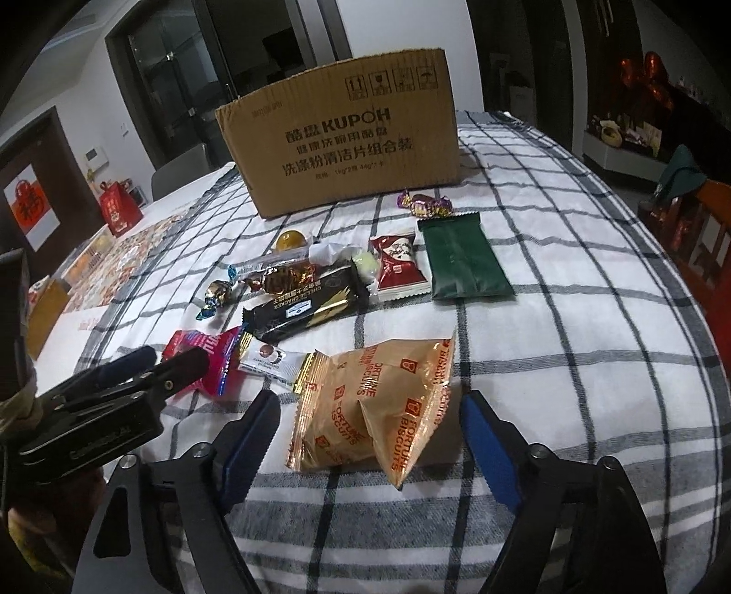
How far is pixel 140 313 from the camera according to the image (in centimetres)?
26.1

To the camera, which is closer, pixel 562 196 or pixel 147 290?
pixel 562 196

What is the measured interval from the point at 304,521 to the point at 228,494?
0.066m

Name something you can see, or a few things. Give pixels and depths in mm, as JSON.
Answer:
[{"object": "green packet", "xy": [466, 261], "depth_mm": 178}, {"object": "small white sachet", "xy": [270, 361], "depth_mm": 158}, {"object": "gold fortune biscuit packet", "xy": [370, 411], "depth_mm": 95}, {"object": "red-white packet", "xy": [398, 265], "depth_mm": 178}, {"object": "black cracker packet", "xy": [306, 306], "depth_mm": 182}]

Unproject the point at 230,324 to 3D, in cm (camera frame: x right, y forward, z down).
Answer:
(-11.0, 20.4, 0.8)

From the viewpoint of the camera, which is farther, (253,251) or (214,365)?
(253,251)

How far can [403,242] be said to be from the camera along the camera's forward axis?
0.625ft

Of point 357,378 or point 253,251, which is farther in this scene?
point 253,251

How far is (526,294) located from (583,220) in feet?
0.419

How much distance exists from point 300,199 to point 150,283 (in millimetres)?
247

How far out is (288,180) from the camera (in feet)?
0.874

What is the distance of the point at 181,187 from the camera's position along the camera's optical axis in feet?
2.544

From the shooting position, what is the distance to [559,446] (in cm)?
9.9

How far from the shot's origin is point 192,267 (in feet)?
0.947

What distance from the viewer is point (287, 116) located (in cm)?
21.0

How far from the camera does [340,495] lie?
0.110m

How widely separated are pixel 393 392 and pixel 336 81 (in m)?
0.252

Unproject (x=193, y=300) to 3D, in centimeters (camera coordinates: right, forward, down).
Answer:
(-16.8, 23.2, -1.4)
